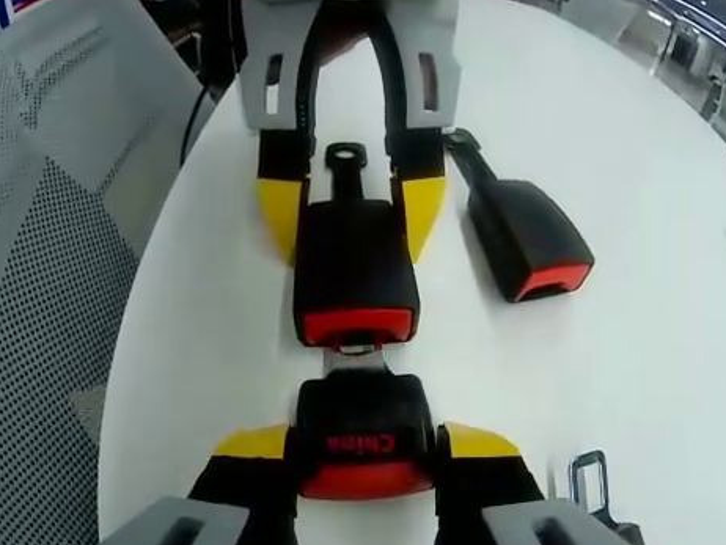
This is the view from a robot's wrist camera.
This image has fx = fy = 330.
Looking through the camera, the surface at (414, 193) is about 15 centimetres away.
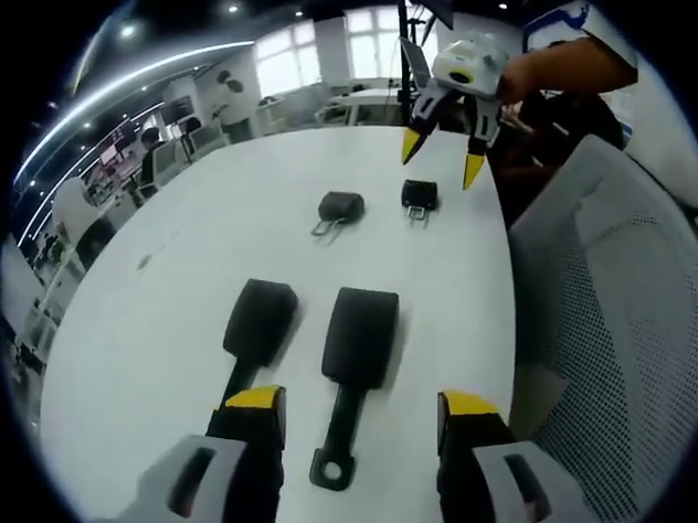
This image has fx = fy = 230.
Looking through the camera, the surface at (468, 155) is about 24 centimetres away.
